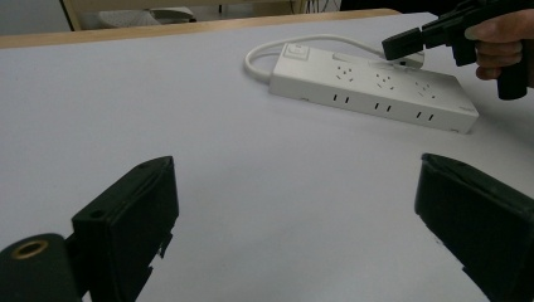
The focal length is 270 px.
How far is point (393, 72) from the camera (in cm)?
31.9
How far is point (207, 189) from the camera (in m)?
0.202
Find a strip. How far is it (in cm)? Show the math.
Position in the image: (370, 86)
Endpoints: (248, 53), (469, 99)
Apparent size = √((469 − 248)² + (99 − 53)²) = 226 px
Real size ≈ 25.6 cm
Depth = focal length × real size ÷ apparent size = 270 × 25.6 ÷ 226 = 30.6 cm
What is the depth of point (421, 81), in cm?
31.1
